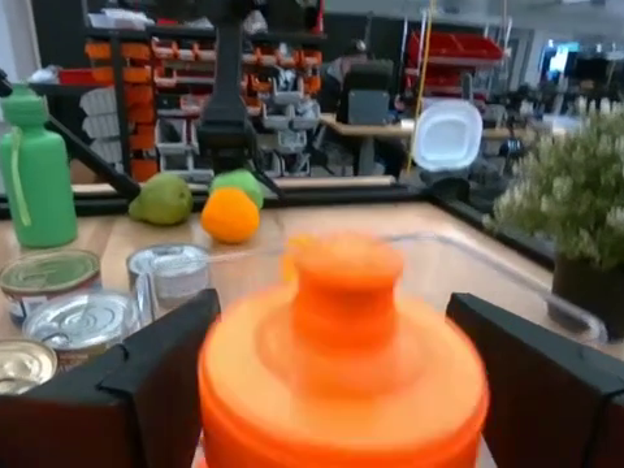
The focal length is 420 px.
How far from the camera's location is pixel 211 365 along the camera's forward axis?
6.9 centimetres

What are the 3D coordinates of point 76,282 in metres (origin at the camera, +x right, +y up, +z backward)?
(-0.205, -0.042, -0.354)

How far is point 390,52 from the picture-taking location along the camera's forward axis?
16.653ft

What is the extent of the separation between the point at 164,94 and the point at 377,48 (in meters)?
3.557

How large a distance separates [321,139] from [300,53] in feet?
1.871

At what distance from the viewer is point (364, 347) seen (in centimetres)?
6.8

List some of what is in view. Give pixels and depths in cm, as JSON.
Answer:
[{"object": "bottle", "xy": [341, 351], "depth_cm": 6.7}]

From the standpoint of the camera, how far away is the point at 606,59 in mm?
4642

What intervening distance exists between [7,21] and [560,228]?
4.996m

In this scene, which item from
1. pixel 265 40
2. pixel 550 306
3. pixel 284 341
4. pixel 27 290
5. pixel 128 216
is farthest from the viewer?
pixel 265 40

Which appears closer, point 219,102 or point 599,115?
point 599,115

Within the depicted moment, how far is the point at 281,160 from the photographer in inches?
91.01

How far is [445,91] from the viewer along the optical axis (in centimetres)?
458.5

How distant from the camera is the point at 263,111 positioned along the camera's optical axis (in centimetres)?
217.8

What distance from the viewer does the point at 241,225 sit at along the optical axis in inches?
21.21

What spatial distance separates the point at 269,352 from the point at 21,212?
1.742ft

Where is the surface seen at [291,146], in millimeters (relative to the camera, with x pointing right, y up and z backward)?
(-111, 473, -2281)

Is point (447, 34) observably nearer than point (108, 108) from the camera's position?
No
